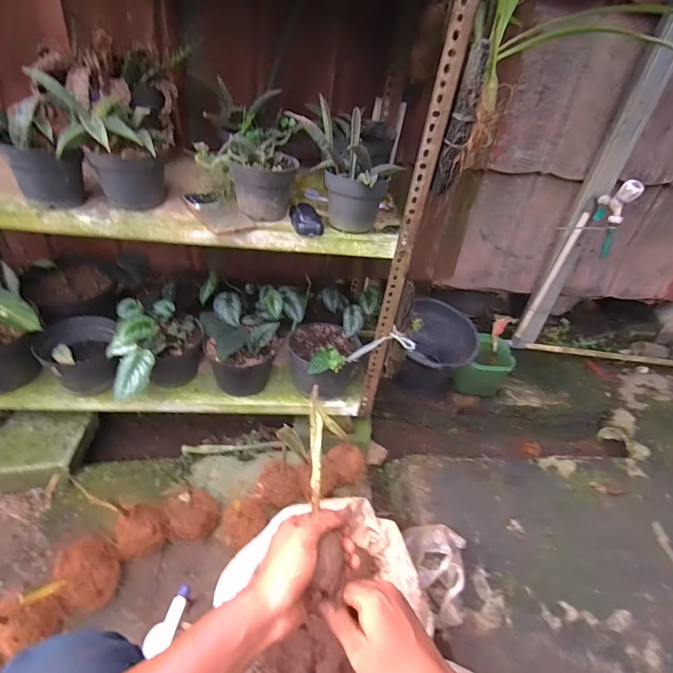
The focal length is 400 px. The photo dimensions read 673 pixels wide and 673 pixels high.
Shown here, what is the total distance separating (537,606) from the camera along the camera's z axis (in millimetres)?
863

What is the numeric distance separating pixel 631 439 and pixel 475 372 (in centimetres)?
56.2

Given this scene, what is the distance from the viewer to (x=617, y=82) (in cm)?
104.2

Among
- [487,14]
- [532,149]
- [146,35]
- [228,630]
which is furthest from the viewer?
[532,149]

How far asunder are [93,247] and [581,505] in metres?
1.476

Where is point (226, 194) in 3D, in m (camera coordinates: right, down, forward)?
(-0.212, -0.274, 0.776)

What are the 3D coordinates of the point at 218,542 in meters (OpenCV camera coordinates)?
(-0.252, 0.440, 0.860)

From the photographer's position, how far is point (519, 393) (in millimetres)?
1408

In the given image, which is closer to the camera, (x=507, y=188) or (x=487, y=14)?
(x=487, y=14)

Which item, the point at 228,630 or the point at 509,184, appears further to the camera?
the point at 509,184

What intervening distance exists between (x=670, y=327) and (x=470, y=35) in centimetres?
161.3

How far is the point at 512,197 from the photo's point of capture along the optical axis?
4.010ft

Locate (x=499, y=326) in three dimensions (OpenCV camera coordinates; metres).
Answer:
(0.530, -0.034, 1.309)

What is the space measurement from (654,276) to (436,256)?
0.783 m

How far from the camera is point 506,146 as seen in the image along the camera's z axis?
1.144m

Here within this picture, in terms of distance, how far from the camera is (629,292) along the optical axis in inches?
55.92

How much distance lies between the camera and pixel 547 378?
1.395 metres

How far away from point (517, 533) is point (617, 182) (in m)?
0.973

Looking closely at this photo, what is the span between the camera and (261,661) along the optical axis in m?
0.696

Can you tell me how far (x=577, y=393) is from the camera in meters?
1.358

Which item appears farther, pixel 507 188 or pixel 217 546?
pixel 507 188

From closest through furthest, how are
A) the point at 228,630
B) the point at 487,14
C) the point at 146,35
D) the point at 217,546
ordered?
the point at 228,630 < the point at 487,14 < the point at 217,546 < the point at 146,35

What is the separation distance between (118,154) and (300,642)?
87.8 cm
